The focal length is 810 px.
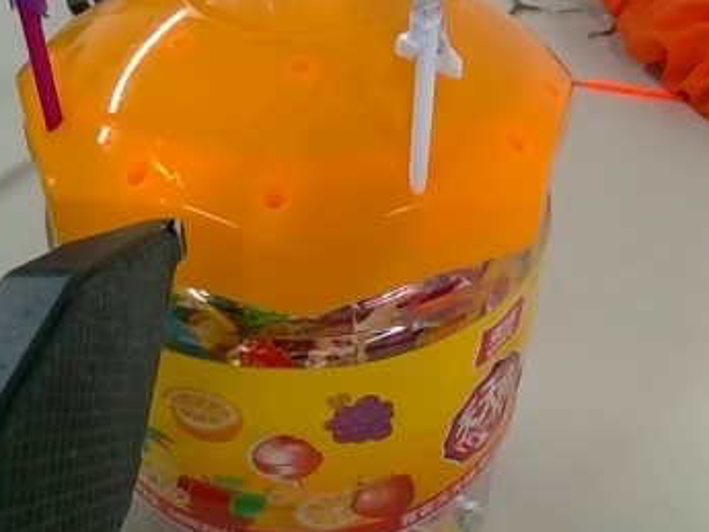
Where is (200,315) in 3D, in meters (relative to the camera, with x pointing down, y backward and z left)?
(0.010, -0.177, 0.032)

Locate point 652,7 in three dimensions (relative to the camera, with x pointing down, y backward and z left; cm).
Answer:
(-20.0, -59.9, -23.0)

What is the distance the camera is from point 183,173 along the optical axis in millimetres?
170

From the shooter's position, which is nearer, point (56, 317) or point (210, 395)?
point (56, 317)

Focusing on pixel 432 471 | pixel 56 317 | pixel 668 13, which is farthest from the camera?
pixel 668 13

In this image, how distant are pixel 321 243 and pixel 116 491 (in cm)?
9.1

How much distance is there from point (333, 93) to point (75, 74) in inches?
2.37

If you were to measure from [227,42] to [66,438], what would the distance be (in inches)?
5.10

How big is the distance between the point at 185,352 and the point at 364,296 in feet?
0.137

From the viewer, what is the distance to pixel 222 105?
0.175 m

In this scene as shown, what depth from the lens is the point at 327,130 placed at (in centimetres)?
17.2

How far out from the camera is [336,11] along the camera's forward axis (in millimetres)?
192

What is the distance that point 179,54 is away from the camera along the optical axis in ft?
0.602

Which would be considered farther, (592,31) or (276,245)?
(592,31)

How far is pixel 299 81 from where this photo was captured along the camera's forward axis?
0.581 ft

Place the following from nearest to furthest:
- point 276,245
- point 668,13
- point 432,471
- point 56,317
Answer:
point 56,317 < point 276,245 < point 432,471 < point 668,13

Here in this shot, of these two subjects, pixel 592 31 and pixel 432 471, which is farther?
pixel 592 31

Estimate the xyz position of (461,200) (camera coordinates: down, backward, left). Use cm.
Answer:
(-1.5, -17.9, -2.3)

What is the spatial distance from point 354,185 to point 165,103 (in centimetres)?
4.5

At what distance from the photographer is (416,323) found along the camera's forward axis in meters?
0.186

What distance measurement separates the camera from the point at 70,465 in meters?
0.073

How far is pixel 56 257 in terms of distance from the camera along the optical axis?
0.275ft
